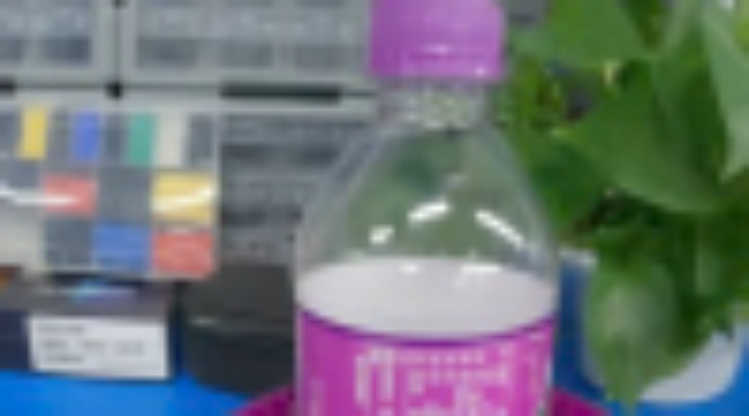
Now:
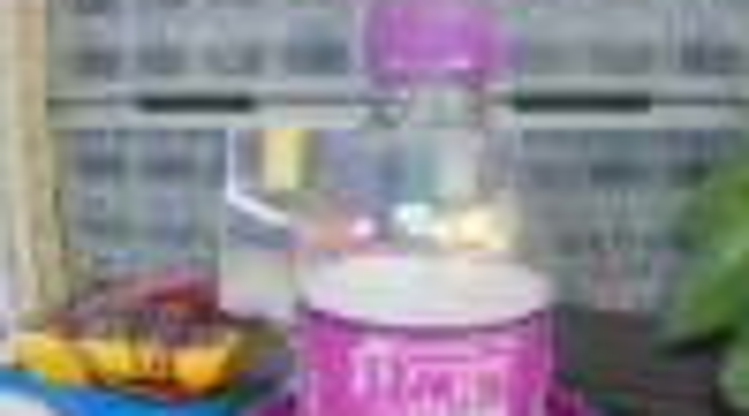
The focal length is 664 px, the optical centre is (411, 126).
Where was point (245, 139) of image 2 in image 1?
[7, 117]
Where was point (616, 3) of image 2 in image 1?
[315, 9]
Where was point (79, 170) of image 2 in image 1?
out of view
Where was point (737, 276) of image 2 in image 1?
hidden
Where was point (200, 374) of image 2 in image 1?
out of view
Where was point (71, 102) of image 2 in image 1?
out of view
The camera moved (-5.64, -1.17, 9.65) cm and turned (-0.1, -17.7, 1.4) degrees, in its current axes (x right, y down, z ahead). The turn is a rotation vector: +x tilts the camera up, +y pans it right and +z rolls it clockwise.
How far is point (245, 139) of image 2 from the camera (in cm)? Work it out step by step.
Same point in image 1: (7, 117)
Lens distortion: too large to triangulate
Depth ≈ 44.1 cm
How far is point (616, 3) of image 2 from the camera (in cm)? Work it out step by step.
Same point in image 1: (315, 9)
Lens distortion: too large to triangulate
Depth ≈ 44.5 cm
